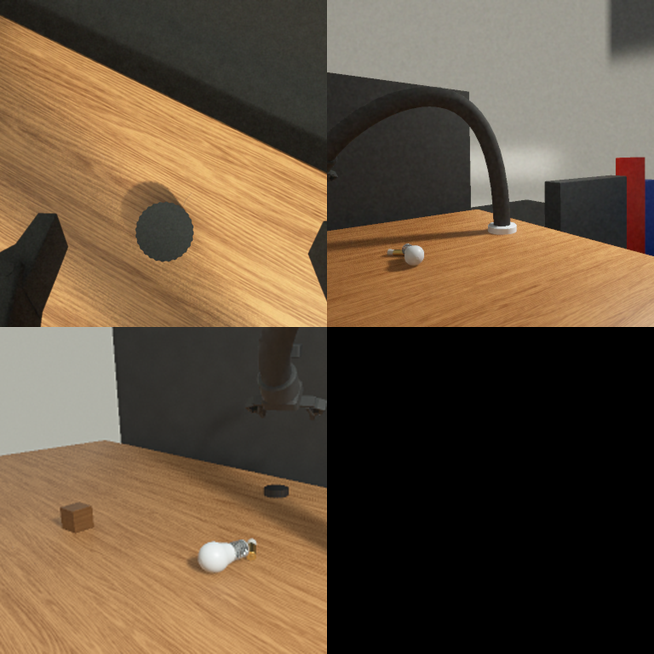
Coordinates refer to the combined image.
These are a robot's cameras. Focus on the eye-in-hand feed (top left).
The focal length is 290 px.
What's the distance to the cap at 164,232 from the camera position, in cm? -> 25.2 cm.
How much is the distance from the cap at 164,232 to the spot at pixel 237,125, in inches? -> 11.0 in.
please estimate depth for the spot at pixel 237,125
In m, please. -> 0.471 m.
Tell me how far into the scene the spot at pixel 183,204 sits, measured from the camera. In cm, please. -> 27.0 cm.
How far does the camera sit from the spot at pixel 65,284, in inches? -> 10.5 in.
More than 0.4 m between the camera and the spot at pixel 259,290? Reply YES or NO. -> NO.
